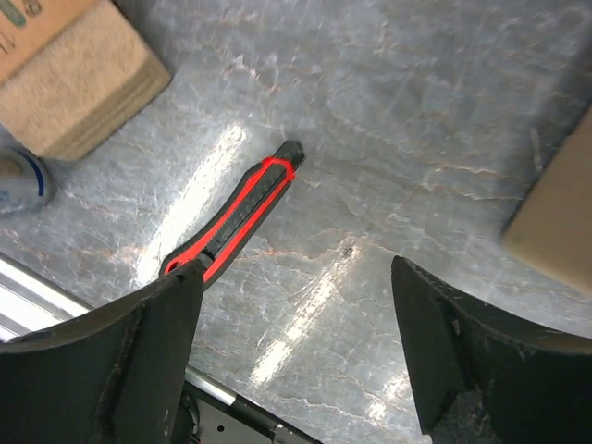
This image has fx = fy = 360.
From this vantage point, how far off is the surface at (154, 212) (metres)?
about 0.283 metres

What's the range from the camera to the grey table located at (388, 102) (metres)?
about 0.284 metres

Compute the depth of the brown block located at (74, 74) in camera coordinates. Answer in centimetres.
about 21.6 centimetres

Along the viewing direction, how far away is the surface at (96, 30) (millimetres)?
about 213 millimetres

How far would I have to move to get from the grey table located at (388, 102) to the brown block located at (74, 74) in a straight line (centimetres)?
about 21.6 centimetres

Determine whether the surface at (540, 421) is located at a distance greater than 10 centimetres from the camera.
no

